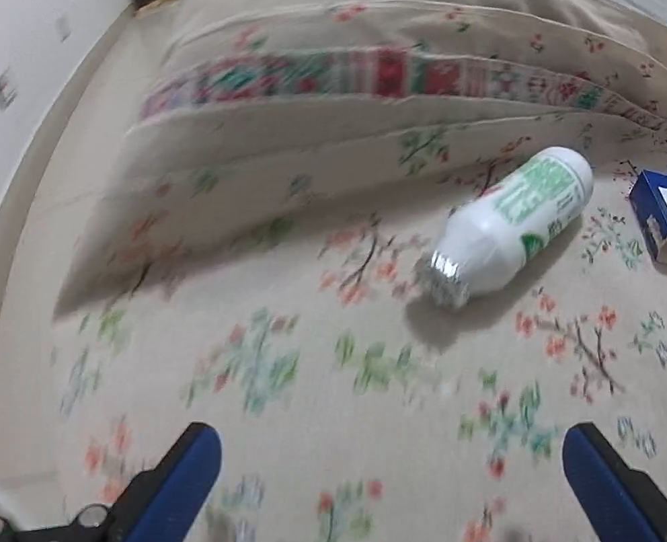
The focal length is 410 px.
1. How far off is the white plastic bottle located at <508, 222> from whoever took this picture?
16.0 centimeters or so.
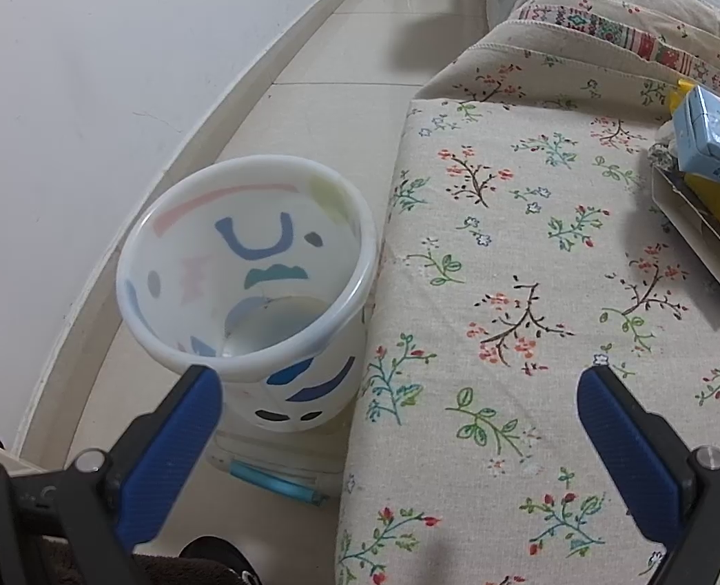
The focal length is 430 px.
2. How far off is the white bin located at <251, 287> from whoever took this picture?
43.5 centimeters or so.
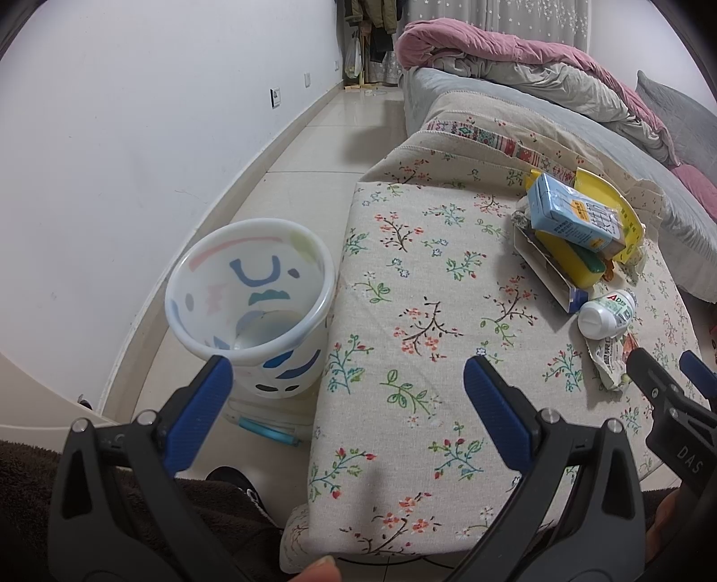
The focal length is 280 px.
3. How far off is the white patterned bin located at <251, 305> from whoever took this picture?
41.9 centimeters or so.
